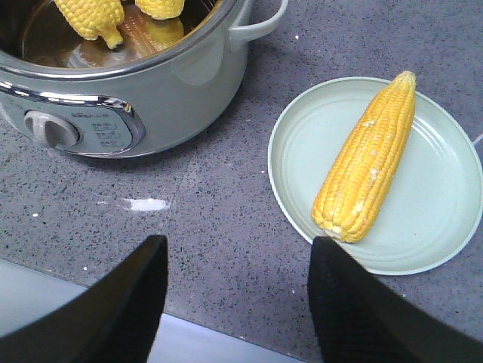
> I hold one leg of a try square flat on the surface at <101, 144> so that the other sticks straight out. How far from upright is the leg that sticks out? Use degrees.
86
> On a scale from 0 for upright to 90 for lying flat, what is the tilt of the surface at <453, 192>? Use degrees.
60
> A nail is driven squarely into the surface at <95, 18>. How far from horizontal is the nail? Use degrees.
36
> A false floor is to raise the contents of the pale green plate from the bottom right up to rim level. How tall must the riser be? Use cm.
2.0
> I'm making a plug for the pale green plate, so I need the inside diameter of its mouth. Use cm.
18.8
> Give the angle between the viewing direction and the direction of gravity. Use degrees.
23
